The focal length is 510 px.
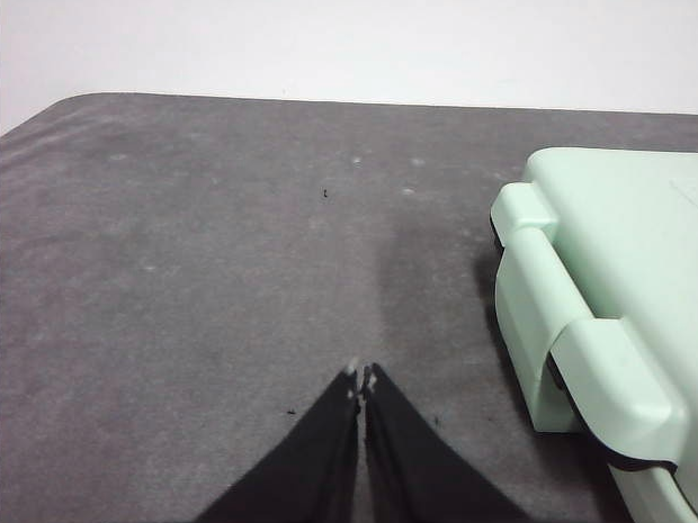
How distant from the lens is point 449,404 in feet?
0.855

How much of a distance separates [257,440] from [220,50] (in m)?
0.553

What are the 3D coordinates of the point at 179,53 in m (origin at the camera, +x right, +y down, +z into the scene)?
(-0.213, -0.263, 0.652)

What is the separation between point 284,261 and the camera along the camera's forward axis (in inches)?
14.33

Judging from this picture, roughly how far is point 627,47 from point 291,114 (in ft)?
1.443

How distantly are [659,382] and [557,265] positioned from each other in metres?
0.078

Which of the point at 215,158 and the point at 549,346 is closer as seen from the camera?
the point at 549,346

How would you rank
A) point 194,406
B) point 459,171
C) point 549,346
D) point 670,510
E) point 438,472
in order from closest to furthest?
point 438,472 → point 670,510 → point 549,346 → point 194,406 → point 459,171

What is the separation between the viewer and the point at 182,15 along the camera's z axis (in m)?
0.630

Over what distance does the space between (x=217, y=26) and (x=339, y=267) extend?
0.434 m

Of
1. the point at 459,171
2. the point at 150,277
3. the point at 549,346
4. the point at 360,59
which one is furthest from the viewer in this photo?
the point at 360,59

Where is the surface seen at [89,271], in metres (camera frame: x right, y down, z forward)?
(-0.173, 0.007, 0.347)

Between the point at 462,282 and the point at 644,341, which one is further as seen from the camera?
the point at 462,282

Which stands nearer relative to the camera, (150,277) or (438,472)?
(438,472)

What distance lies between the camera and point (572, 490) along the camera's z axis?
8.73 inches

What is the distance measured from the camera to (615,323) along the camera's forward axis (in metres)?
0.196

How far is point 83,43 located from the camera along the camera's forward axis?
644mm

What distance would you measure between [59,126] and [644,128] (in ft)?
2.238

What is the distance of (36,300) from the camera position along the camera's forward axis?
0.321 metres

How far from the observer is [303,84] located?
676 millimetres

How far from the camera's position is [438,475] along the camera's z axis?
74mm

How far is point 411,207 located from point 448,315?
0.470 feet

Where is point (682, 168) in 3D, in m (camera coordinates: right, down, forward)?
(0.198, -0.056, 0.300)
